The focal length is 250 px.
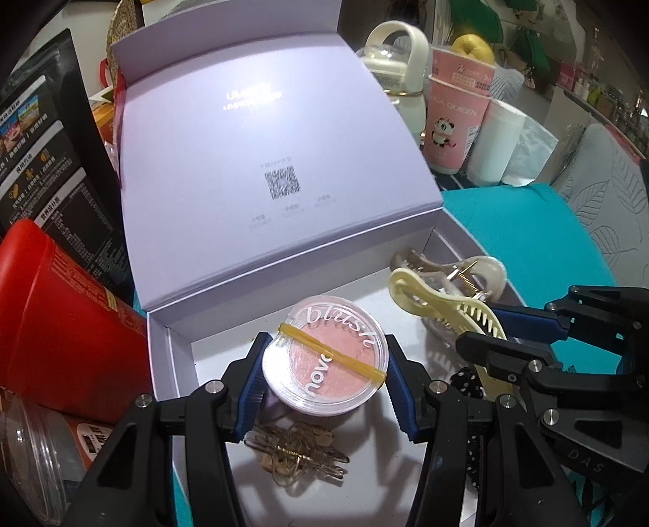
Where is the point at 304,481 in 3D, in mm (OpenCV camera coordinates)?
(-12, 131, 117)

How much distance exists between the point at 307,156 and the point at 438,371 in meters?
0.174

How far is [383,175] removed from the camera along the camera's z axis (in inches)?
6.24

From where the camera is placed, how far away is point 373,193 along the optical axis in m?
0.156

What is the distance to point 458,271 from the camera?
0.469 ft

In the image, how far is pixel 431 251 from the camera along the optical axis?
0.650 feet

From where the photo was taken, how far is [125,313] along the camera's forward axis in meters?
0.132

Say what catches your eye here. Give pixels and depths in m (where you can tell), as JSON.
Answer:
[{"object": "red canister", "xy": [69, 324]}, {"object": "round pink blush compact", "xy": [322, 360], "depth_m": 0.097}, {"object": "cream banana hair clip", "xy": [438, 300], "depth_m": 0.116}, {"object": "gold-toned clip", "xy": [298, 458], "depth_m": 0.109}, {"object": "open lavender box", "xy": [179, 365], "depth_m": 0.138}]

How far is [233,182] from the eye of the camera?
5.49 inches

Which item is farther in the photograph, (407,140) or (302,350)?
(407,140)

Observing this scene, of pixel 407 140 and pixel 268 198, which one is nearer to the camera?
pixel 268 198

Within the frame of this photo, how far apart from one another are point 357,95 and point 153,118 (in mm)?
164

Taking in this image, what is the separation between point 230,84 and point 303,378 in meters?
0.209

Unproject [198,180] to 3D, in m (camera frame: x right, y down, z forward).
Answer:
(-0.079, -0.060, 0.135)

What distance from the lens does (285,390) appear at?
3.45 inches

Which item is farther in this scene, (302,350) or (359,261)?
(359,261)

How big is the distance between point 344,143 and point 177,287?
0.143 m

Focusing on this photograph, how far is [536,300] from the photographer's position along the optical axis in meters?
0.180
